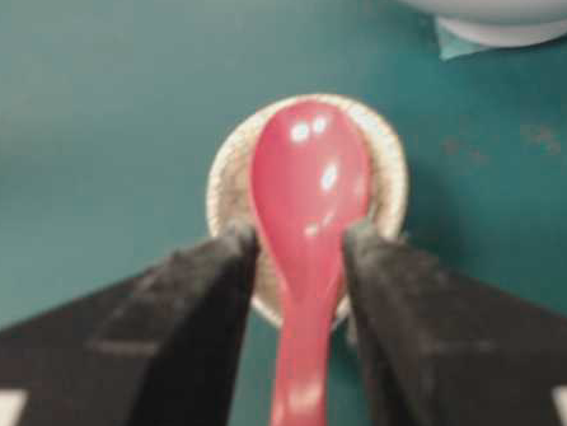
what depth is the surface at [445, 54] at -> Depth: 32.8 centimeters.
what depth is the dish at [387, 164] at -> Depth: 26.7 centimeters.
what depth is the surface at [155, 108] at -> Depth: 34.3 centimeters.
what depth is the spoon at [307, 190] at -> Depth: 25.8 centimeters.
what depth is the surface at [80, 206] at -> Depth: 31.6 centimeters.
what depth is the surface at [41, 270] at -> Depth: 30.0 centimeters.
